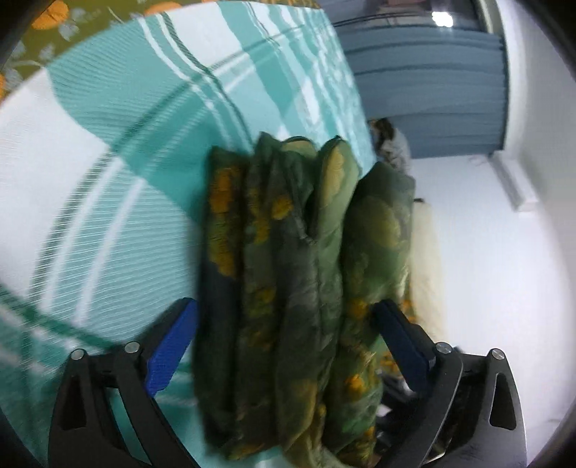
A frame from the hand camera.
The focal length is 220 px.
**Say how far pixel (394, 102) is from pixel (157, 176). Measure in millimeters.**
The direct distance between pixel (394, 102) and pixel (157, 176) works out to 2450 millimeters.

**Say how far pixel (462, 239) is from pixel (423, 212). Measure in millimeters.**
The direct distance between pixel (462, 239) and pixel (423, 212) works out to 502 millimeters.

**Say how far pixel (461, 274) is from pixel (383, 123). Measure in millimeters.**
The direct distance between pixel (461, 274) and pixel (383, 123) works out to 1711 millimeters.

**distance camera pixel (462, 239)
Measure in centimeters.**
The depth of pixel (462, 239) is 166 centimeters.

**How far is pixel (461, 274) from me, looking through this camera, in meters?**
Pixel (461, 274) lies at roughly 1.50 meters from the camera.

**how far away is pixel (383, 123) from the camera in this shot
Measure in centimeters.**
In camera coordinates, pixel (383, 123) has a depth of 201 centimeters.

